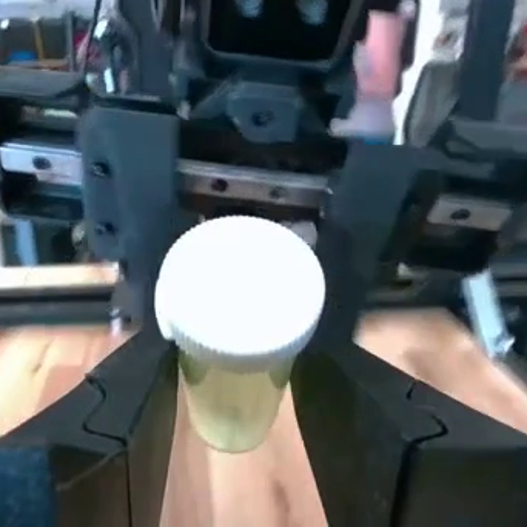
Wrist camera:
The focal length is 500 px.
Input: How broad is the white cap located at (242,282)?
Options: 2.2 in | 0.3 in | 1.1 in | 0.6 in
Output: 1.1 in
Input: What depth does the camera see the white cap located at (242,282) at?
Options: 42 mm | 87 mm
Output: 87 mm
